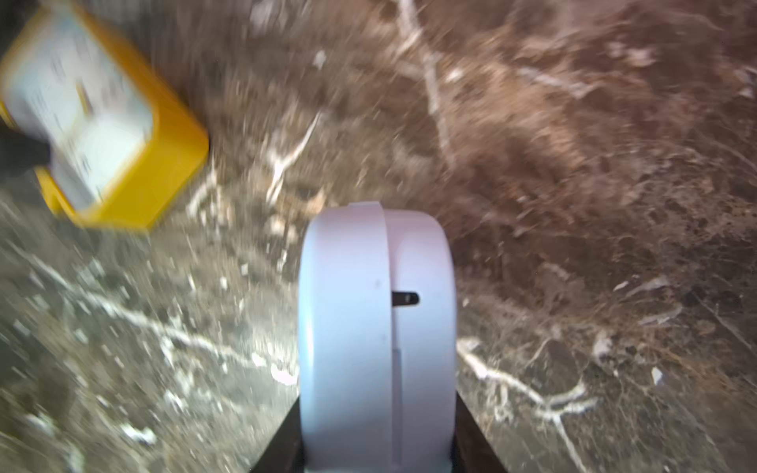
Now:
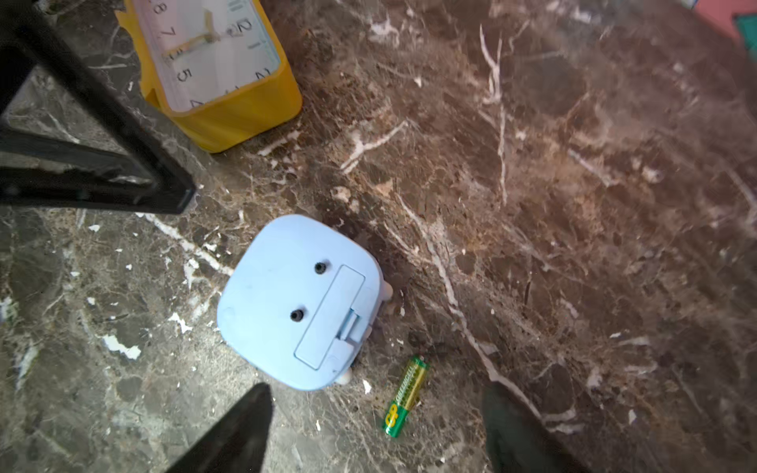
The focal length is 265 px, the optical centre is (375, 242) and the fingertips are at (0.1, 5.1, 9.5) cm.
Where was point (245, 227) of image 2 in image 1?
[198, 290]
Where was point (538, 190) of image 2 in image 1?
[490, 138]
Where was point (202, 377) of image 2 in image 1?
[209, 443]
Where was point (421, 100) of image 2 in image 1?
[329, 79]
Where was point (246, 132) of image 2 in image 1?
[165, 193]
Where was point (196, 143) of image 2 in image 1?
[127, 226]
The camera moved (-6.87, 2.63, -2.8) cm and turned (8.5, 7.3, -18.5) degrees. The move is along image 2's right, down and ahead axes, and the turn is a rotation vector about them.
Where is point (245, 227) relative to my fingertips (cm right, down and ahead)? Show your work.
In image 1: (198, 290)
Lens distortion: small
With the camera's turn undone = (198, 290) rotated by (-8.5, -7.3, 18.5) degrees = (126, 265)
Disparity in x = 126 - 245 = -119 px
Pixels from centre = 126 - 375 = -249 px
Depth = (focal length * move right - pixels from centre * move ahead) / disparity = (265 * (-6.87) - (-249) * (-2.8)) / (-119) = (-1820.55 - 697.2) / (-119) = -2517.75 / (-119) = 21.2 cm
Right of the camera = (x - centre x) * depth / focal length = (245 - 375) * 21.2 / 265 = -10.4 cm
Down from the camera = (y - centre y) * depth / focal length = (227 - 242) * 21.2 / 265 = -1.2 cm
Offset = (right, down, depth) - fingertips = (-10.4, -1.2, 21.2) - (0.1, 5.1, 9.5) = (-10.5, -6.3, 11.7) cm
Between the fingers? no
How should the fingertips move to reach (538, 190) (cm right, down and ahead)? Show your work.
In image 1: (490, 138)
Lens distortion: small
With the camera's turn undone = (490, 138) rotated by (-8.5, -7.3, 18.5) degrees = (467, 217)
Disparity in x = 467 - 538 = -71 px
Pixels from centre = 467 - 375 = 92 px
Depth = (focal length * move right - pixels from centre * move ahead) / disparity = (265 * (-6.87) - 92 * (-2.8)) / (-71) = (-1820.55 - (-257.6)) / (-71) = -1562.95 / (-71) = 22.0 cm
Right of the camera ≈ 13.6 cm
Down from the camera ≈ -4.1 cm
Offset = (right, down, depth) - fingertips = (13.6, -4.1, 22.0) - (0.1, 5.1, 9.5) = (13.5, -9.2, 12.5) cm
Between the fingers? no
